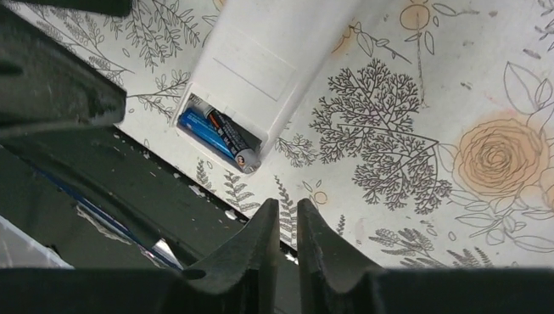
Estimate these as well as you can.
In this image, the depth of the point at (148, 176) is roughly 23.4 centimetres.
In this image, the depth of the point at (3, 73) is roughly 11.7 centimetres.
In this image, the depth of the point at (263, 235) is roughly 10.1 centimetres.
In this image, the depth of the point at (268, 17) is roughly 16.5 centimetres.
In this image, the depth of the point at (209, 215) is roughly 23.0 centimetres.
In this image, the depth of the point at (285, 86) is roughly 17.3 centimetres.
